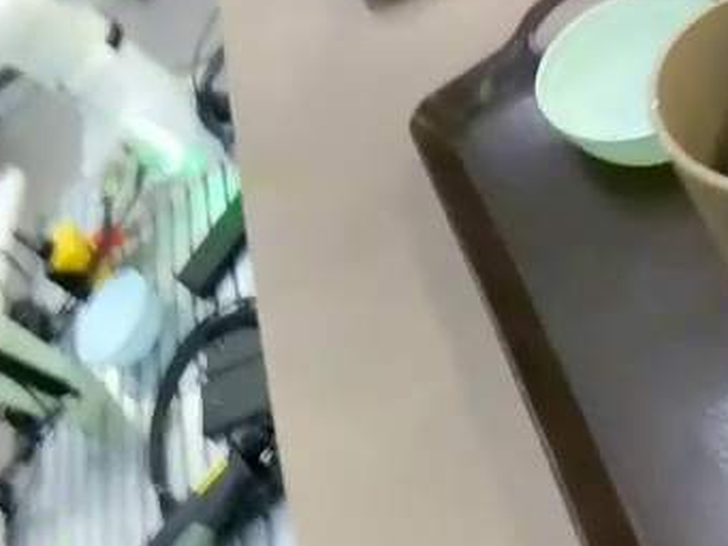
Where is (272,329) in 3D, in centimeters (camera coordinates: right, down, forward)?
(-6.2, 3.7, 51.8)

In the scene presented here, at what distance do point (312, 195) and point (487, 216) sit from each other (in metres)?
0.16

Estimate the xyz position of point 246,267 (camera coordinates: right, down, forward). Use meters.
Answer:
(-0.126, -0.007, 0.827)

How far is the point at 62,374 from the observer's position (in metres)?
0.80

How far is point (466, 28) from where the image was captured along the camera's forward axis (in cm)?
56.7

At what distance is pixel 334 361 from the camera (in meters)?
0.47

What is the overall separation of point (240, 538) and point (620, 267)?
1.370 ft

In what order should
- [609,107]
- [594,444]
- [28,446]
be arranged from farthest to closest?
[28,446] > [609,107] > [594,444]

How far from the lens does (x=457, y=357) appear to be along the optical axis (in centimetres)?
41.6

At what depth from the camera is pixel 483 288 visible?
0.40 metres

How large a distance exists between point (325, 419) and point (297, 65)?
1.191ft

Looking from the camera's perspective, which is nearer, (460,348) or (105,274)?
(460,348)

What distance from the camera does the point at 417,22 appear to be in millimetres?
610

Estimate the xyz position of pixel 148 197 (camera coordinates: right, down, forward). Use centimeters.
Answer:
(-28.5, -10.4, 100.1)

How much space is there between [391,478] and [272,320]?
0.16m

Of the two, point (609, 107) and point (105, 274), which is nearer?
point (609, 107)

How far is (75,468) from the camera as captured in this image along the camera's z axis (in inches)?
32.32

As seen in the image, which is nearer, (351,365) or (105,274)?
(351,365)

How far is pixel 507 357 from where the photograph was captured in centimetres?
36.6

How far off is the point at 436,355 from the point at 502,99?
0.18 metres

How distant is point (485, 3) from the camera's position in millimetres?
571

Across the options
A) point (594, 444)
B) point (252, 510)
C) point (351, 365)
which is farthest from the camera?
point (252, 510)

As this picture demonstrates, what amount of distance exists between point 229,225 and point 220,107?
0.22 metres
